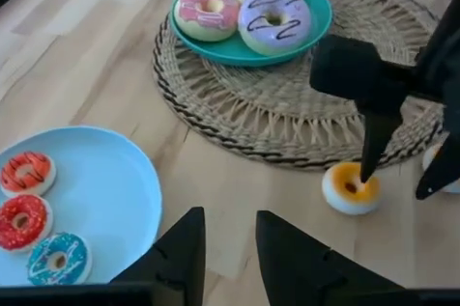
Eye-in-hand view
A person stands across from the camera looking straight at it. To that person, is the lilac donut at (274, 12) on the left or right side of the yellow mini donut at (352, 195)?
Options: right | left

right

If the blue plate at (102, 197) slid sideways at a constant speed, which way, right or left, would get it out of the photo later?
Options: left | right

right

